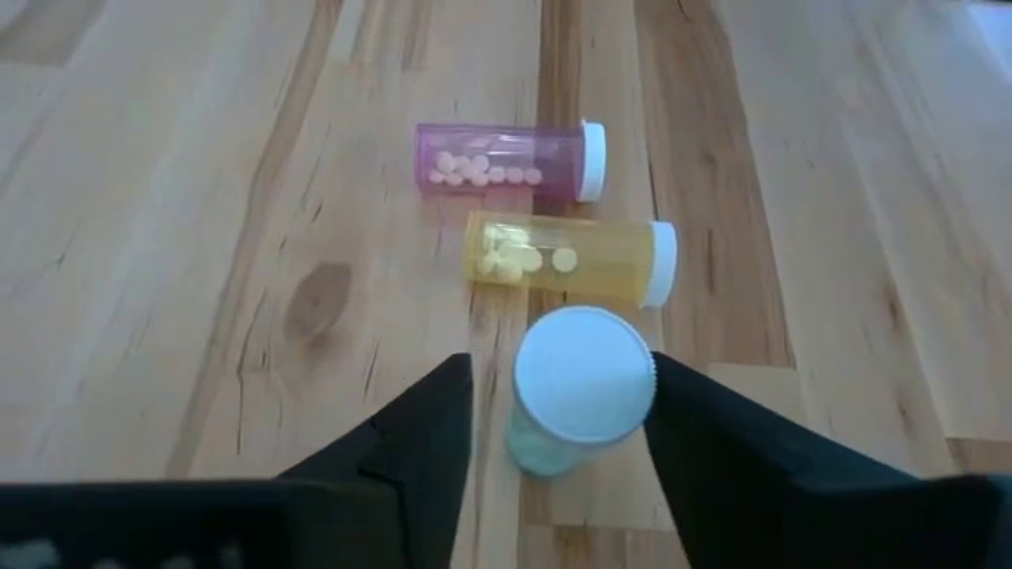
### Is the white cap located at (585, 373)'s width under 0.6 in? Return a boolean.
False

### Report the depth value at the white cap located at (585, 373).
Approximately 0.092 m.

